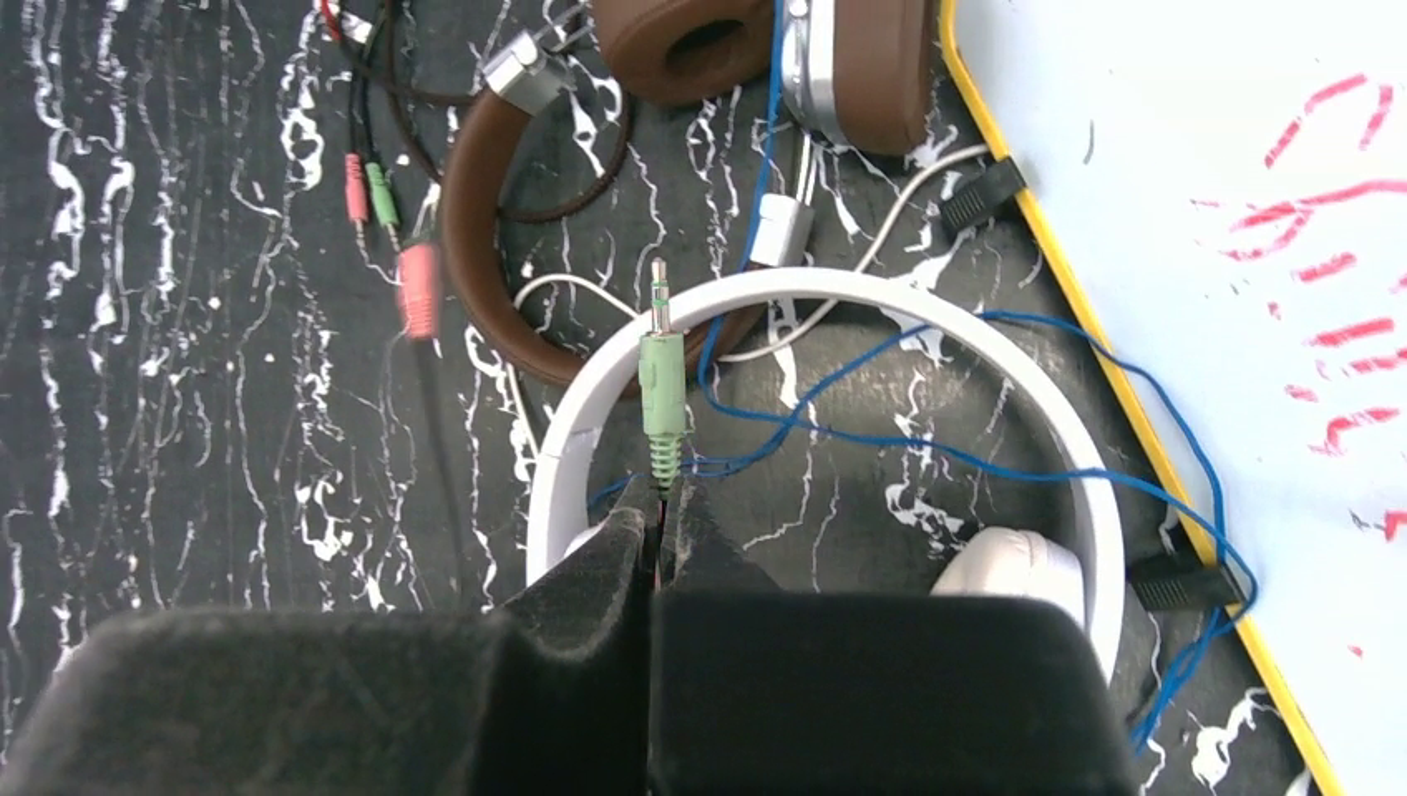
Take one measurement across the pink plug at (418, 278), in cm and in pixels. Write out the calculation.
Actual size ~ 4.6 cm
Opposite edges: (418, 244), (418, 339)
Size in pixels = 339 - 244 = 95 px
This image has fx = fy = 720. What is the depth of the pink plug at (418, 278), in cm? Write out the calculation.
Distance = focal length * actual size / size in pixels = 720 * 4.6 / 95 = 34.9 cm
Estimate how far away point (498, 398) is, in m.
0.337
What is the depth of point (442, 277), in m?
0.346
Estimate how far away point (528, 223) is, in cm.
33.4
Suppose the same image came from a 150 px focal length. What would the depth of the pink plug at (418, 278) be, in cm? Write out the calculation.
Distance = focal length * actual size / size in pixels = 150 * 4.6 / 95 = 7.3 cm
